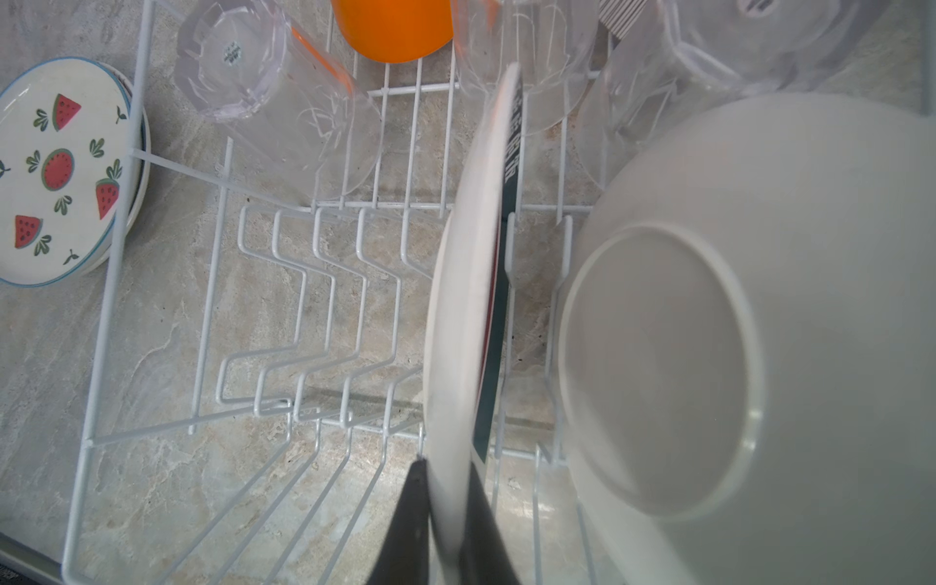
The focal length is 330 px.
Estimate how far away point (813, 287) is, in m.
0.076
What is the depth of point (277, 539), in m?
0.261
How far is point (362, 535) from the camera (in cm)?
24.3
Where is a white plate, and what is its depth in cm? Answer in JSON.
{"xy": [66, 102], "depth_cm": 32.1}
